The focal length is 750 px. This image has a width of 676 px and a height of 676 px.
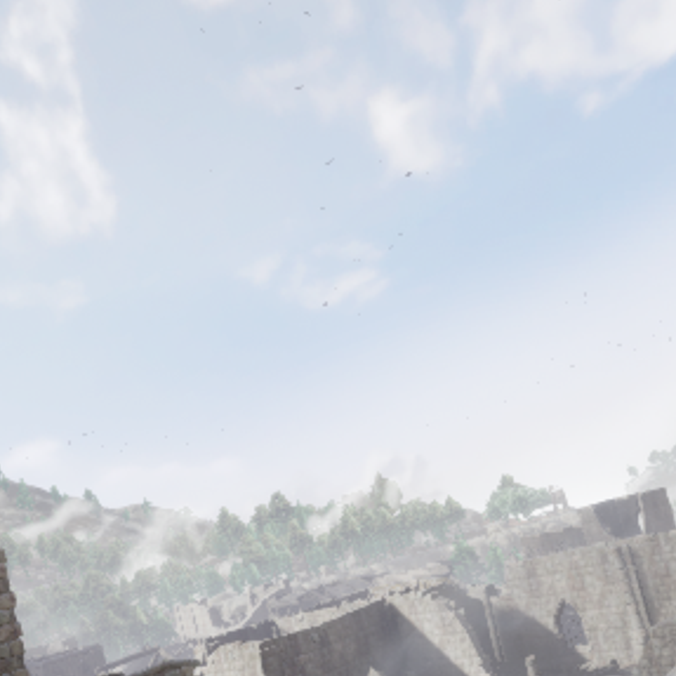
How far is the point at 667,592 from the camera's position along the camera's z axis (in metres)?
40.3

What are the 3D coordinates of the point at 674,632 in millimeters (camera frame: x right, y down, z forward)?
(14375, 12709, 30833)

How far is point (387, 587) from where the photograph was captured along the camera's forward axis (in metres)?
52.8

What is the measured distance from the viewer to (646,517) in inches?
2698

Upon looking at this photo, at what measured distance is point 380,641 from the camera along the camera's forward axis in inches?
1553

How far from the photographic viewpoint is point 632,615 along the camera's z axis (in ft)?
134

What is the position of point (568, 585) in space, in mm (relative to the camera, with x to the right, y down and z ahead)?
(13919, 15144, 43887)

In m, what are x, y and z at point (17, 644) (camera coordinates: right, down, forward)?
(-8.73, 8.42, 19.30)

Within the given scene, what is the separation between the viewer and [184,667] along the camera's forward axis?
23.5 m

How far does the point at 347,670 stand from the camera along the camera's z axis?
37034mm

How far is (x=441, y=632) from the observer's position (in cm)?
3843

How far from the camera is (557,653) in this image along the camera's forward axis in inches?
1734
